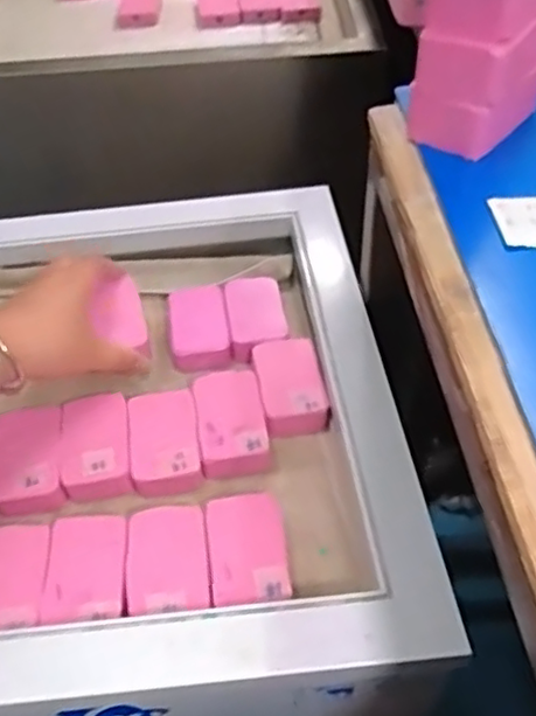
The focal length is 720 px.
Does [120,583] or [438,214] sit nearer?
[438,214]

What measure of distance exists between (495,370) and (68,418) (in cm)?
30.8

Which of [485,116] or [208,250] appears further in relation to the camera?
[208,250]

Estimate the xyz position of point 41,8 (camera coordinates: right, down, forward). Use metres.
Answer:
(-0.283, -0.434, 0.884)

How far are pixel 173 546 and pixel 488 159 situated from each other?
279mm

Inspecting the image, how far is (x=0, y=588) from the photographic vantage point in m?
0.411

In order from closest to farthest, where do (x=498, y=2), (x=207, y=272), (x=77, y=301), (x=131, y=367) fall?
(x=498, y=2) < (x=77, y=301) < (x=131, y=367) < (x=207, y=272)

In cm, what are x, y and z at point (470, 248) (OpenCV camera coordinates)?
(9.6, -5.3, 35.6)

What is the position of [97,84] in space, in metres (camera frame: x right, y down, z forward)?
(-0.166, -0.264, 0.692)

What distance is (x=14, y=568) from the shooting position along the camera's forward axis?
418mm

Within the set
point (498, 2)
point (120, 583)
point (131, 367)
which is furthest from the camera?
point (131, 367)

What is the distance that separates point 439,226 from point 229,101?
1.391 feet

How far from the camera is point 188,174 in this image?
779mm

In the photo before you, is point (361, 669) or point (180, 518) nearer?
point (361, 669)

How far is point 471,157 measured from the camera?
1.288ft

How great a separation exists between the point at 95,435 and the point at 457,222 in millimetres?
268

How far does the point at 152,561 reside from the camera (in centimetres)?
42.1

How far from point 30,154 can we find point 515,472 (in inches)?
24.78

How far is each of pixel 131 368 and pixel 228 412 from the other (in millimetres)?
80

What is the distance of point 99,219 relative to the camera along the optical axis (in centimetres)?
61.9

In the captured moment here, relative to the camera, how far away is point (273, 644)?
375mm

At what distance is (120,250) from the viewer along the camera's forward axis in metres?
0.613

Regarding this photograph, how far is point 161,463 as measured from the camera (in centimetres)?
47.0
